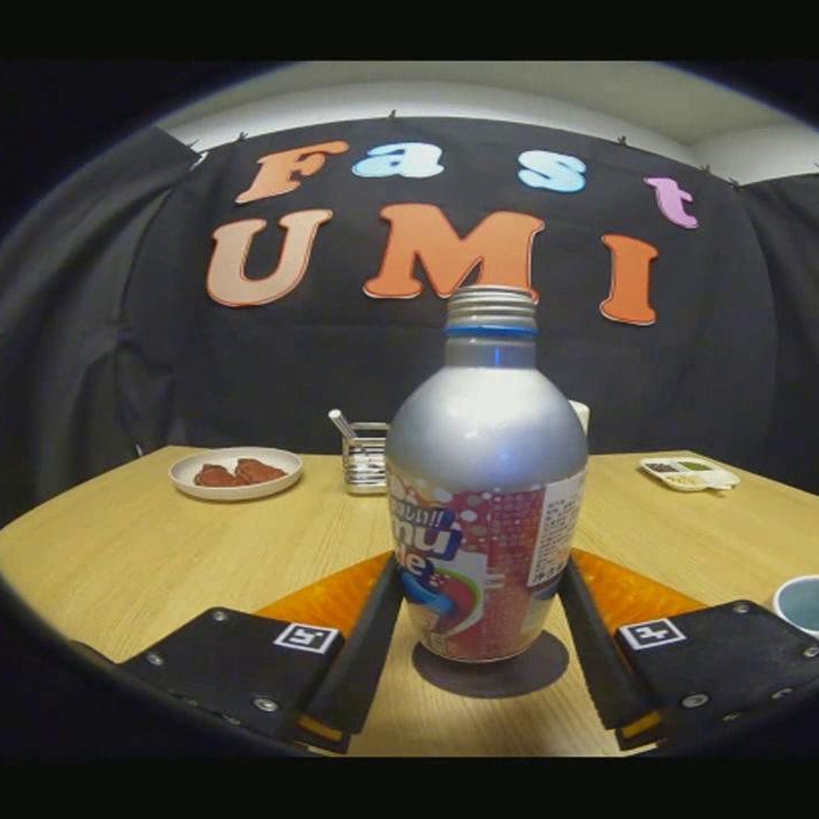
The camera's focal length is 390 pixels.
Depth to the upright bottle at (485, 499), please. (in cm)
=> It's 9.6 cm away.
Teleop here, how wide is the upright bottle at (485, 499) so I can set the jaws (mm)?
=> roughly 55 mm
